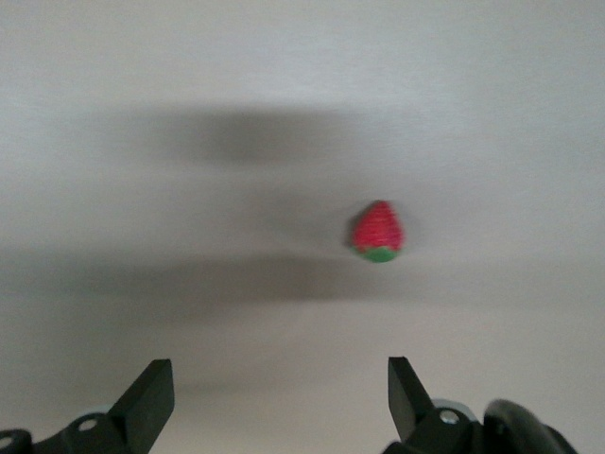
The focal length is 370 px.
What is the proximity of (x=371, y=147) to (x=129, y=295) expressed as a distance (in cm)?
19.5

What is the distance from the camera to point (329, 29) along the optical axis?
0.210m

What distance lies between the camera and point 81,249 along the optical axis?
24.8cm

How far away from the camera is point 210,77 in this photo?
0.713 ft

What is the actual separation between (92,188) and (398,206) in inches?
7.85

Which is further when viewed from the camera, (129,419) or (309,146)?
(309,146)

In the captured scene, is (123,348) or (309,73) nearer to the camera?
(309,73)

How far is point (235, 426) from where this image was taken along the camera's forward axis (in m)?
0.286

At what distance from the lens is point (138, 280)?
0.833 feet

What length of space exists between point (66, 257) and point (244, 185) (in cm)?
13.5

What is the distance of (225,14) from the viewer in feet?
0.684

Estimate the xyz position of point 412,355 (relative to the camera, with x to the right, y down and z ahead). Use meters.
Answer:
(0.079, 0.093, 0.266)

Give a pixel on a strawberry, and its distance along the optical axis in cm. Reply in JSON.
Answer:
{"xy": [378, 230], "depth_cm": 22.1}

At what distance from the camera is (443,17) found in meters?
0.207

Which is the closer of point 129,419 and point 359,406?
point 129,419

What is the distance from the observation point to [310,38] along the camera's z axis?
21.1 centimetres

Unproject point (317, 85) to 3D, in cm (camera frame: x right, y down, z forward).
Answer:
(0.7, -8.5, 21.8)
